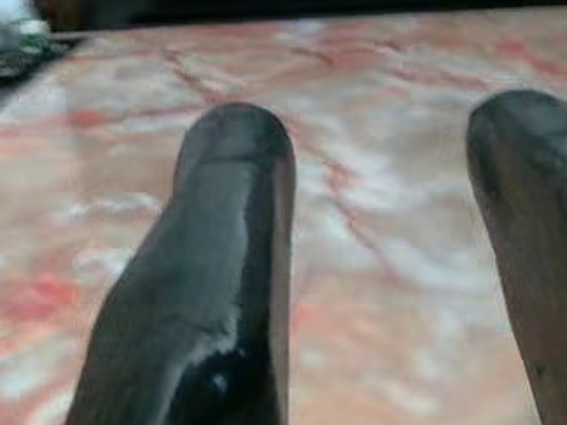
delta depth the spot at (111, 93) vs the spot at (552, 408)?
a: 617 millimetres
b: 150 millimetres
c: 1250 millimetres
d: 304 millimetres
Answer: a
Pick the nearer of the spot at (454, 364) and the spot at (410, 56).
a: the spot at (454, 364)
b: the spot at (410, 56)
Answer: a
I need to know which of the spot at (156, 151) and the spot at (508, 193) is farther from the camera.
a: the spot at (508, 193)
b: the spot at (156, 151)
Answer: b
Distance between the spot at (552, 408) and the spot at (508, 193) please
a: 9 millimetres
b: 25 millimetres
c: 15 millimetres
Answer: b
